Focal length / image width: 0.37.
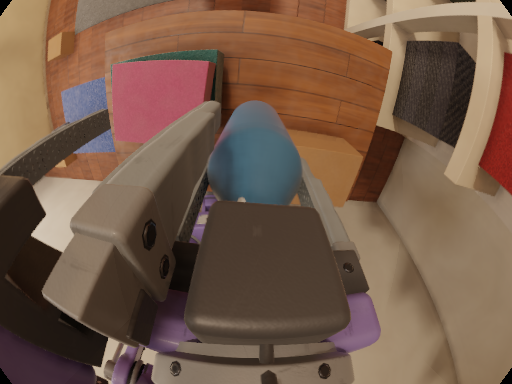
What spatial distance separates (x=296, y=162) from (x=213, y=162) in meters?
0.053

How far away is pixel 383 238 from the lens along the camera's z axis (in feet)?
3.954

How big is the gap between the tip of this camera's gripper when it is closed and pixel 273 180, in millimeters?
73

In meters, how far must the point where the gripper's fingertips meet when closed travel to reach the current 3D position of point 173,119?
0.257

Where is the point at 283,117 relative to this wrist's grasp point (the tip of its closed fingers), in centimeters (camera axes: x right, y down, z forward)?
(7.5, -17.2, 30.7)

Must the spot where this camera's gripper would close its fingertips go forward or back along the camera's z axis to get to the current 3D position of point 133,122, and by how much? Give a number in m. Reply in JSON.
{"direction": "forward", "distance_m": 0.157}

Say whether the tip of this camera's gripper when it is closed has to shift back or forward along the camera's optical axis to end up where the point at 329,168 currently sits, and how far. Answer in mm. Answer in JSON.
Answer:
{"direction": "forward", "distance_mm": 252}

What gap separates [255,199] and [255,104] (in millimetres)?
151

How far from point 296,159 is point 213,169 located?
0.053 m

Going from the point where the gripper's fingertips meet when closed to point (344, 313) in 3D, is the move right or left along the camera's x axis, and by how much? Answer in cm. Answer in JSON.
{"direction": "right", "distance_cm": 1.8}

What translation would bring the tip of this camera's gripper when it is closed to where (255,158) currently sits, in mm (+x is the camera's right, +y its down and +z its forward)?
(1, 10, -65)

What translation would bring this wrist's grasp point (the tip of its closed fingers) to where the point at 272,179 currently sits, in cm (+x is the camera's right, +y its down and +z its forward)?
(1.0, 2.2, -6.8)

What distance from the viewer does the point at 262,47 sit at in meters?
0.363

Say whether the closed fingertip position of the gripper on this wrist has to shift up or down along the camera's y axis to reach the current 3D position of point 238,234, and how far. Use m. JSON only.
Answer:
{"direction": "down", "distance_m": 0.038}

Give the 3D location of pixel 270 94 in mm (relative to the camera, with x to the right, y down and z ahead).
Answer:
(37, -251, 437)

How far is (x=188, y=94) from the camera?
301 millimetres

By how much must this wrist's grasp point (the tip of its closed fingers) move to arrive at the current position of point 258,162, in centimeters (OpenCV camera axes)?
(0.3, 1.2, -6.6)

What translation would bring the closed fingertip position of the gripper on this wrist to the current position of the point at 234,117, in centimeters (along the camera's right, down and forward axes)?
(-1.9, -4.2, -0.1)

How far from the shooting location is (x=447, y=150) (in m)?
0.593

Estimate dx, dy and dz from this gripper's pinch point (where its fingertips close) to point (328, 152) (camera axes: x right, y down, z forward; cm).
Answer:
(16.5, -6.1, 22.8)
